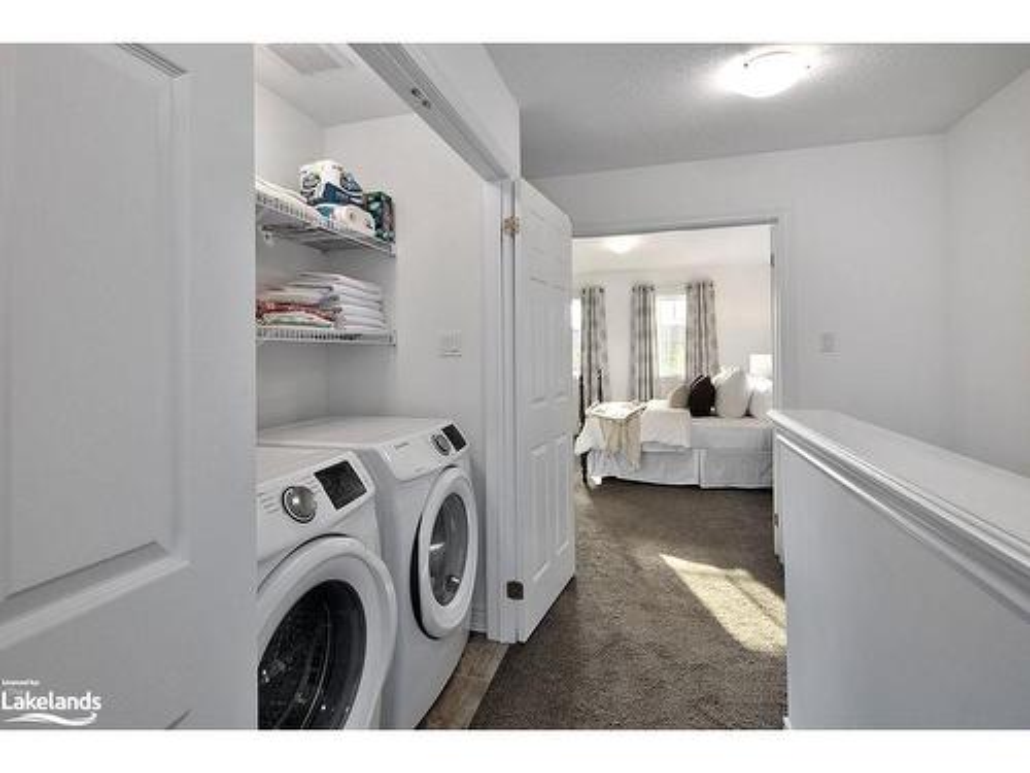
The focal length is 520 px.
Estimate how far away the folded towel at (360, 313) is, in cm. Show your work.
Opposite edges: (337, 311), (385, 315)
Real size ~ 19.4 cm
Size in pixels = sqrt((385 - 337)**2 + (315 - 311)**2) = 48 px
Depth = focal length * real size / size in pixels = 520 * 19.4 / 48 = 210.2 cm
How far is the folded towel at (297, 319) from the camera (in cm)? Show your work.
Opposite edges: (261, 317), (333, 321)
Real size ~ 26.1 cm
Size in pixels = sqrt((333 - 261)**2 + (321 - 317)**2) = 72 px
Depth = focal length * real size / size in pixels = 520 * 26.1 / 72 = 188.5 cm
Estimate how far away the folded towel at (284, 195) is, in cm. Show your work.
Opposite edges: (255, 186), (322, 215)
Real size ~ 25.0 cm
Size in pixels = sqrt((322 - 255)**2 + (215 - 186)**2) = 73 px
Depth = focal length * real size / size in pixels = 520 * 25.0 / 73 = 178.1 cm
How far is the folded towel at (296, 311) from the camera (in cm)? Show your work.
Opposite edges: (257, 311), (333, 312)
Real size ~ 28.2 cm
Size in pixels = sqrt((333 - 257)**2 + (312 - 311)**2) = 76 px
Depth = focal length * real size / size in pixels = 520 * 28.2 / 76 = 192.9 cm
